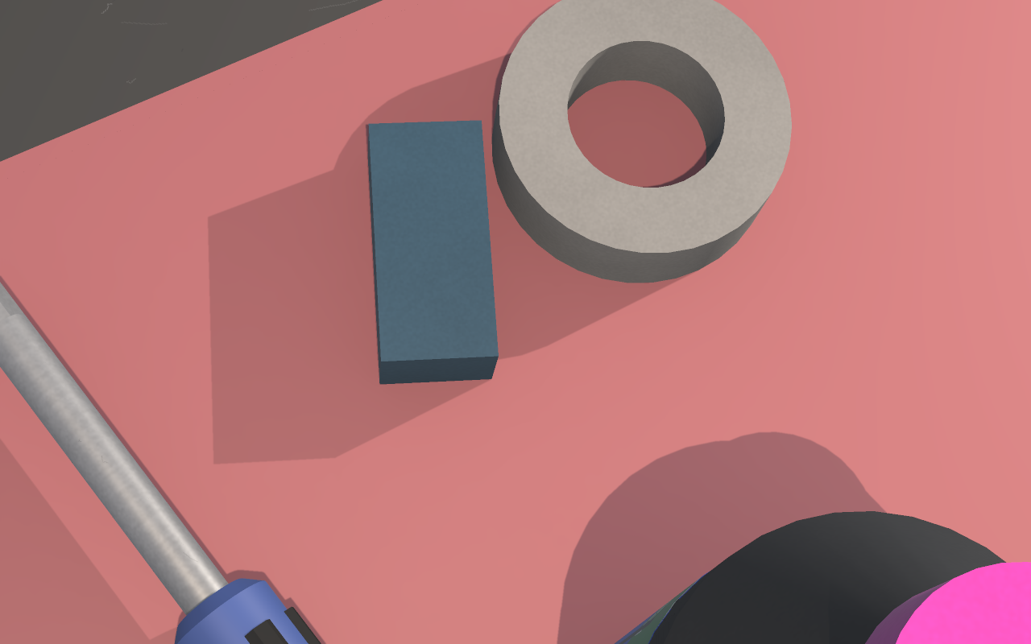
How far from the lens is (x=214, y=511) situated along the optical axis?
1.103 feet

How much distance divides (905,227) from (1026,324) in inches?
1.26

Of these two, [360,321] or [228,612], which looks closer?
[228,612]

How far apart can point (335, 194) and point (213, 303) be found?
3.4cm

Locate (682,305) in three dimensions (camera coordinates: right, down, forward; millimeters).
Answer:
(34, -3, 357)

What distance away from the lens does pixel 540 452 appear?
13.60 inches

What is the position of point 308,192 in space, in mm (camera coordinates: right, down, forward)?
(-43, -27, 357)

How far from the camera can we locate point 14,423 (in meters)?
0.338

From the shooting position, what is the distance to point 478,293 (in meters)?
0.336

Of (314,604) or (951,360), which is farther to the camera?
(951,360)

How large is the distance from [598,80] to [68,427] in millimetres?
131

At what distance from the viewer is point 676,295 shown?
0.358 meters

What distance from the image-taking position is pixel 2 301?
1.081 ft

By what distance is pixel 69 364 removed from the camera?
342mm

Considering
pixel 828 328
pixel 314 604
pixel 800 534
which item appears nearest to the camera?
pixel 800 534

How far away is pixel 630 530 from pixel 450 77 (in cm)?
10.3

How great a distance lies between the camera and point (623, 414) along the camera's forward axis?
0.349 metres
